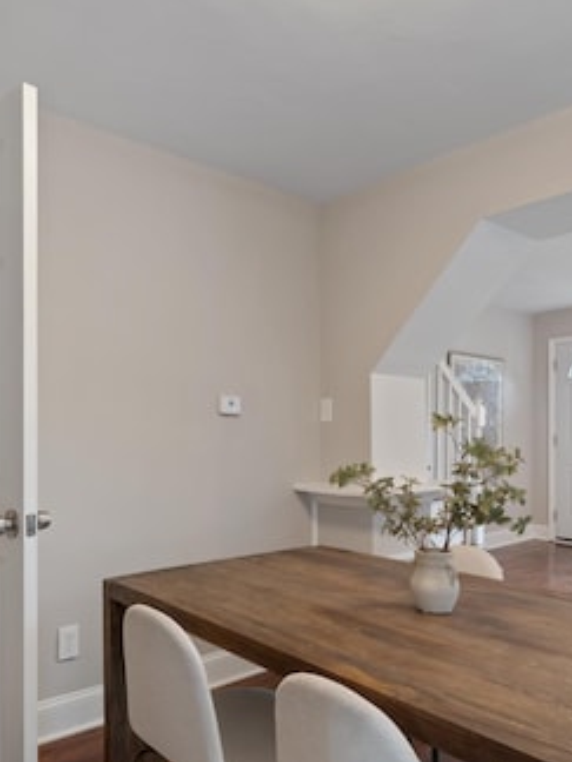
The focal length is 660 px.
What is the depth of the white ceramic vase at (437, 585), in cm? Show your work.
Opposite edges: (435, 548), (435, 615)
Real span ~ 15.2 cm
Span in the image = 615 - 548 = 67 px
Depth = focal length * real span / span in the image = 660 * 15.2 / 67 = 149.7 cm
